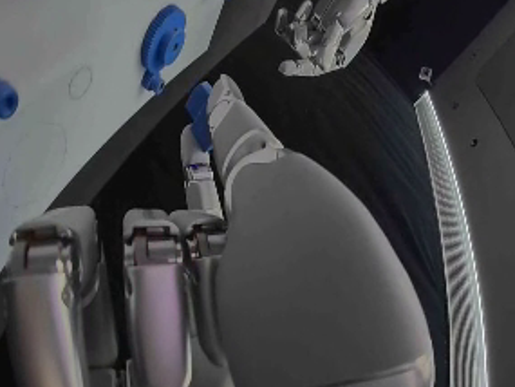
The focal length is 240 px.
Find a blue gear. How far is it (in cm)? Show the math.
Pixel: (165, 37)
Edges: (143, 83), (178, 10)
Span in the image = √((178 - 143)² + (83 - 10)²) = 81 px
Actual span ≈ 7.4 cm
Depth = focal length · actual span / span in the image = 240 · 7.4 / 81 = 21.9 cm
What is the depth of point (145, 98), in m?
0.28
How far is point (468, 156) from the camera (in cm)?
159.2
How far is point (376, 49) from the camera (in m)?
2.62
